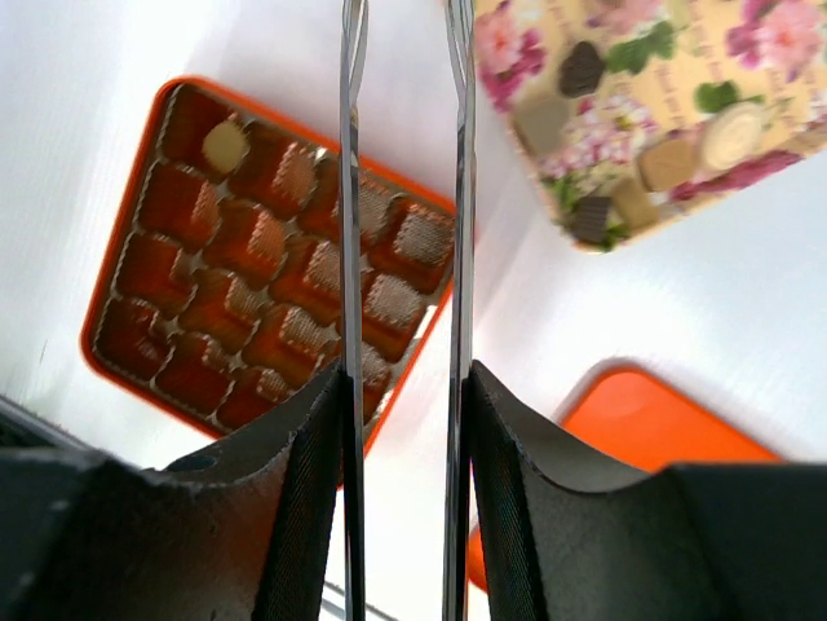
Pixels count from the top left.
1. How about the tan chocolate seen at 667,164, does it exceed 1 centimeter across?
Yep.
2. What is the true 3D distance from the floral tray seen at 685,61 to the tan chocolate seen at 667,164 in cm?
5.4 centimeters.
